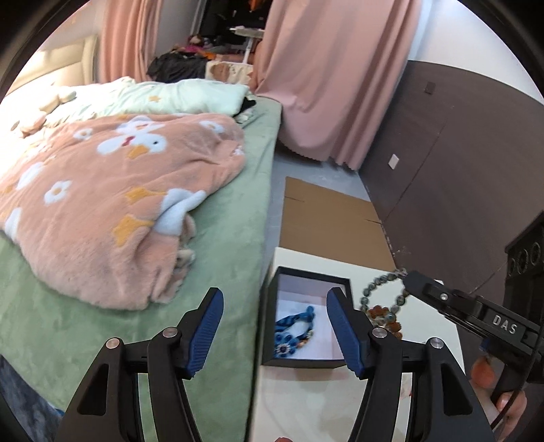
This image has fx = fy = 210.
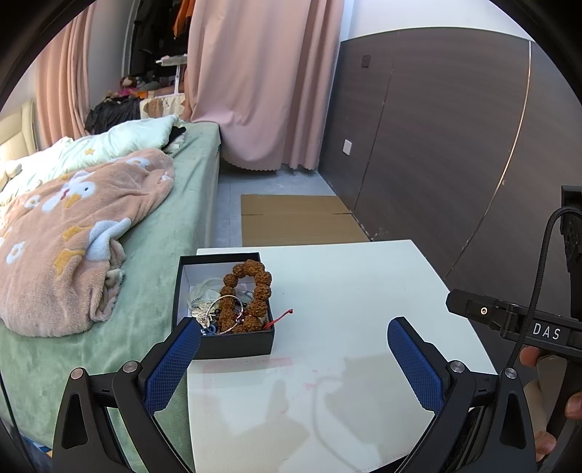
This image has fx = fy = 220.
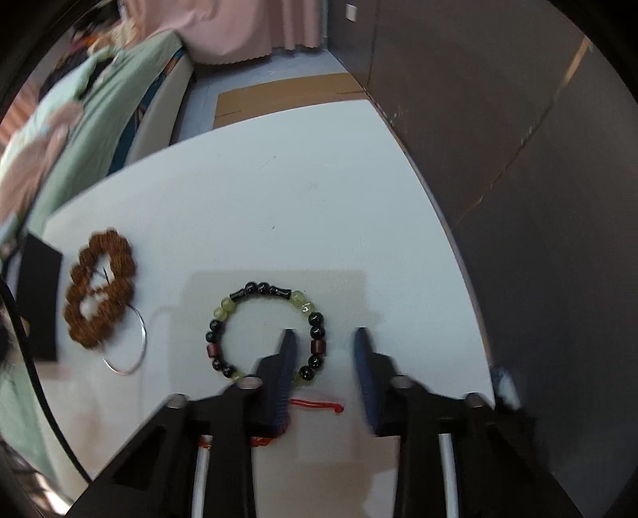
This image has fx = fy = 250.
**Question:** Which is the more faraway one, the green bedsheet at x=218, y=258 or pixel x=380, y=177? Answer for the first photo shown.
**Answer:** That's pixel x=380, y=177.

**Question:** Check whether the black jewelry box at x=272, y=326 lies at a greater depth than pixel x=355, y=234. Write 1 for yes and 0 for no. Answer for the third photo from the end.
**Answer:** 0

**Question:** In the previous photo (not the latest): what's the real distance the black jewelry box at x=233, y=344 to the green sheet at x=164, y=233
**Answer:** ~27.6 cm

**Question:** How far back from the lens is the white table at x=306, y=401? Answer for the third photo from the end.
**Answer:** 19.2 cm from the camera.

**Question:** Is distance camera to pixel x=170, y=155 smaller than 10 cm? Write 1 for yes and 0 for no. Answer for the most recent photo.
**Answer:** 0

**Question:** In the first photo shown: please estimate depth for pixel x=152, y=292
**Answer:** I'd say 21.9 cm.

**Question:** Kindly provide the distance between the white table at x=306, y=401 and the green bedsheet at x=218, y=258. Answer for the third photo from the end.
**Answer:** ~23.5 cm

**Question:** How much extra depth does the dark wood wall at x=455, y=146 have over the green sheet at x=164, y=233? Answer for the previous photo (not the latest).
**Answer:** Approximately 18.8 cm.

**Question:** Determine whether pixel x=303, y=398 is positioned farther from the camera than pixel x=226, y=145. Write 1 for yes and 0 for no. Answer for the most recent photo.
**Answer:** 0

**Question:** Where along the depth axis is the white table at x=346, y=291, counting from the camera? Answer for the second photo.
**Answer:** Close to 32.3 cm.

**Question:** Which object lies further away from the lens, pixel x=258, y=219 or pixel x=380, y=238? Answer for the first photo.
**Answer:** Pixel x=380, y=238, by depth.

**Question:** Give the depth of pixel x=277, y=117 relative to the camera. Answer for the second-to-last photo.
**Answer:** Estimated at 127.7 cm.

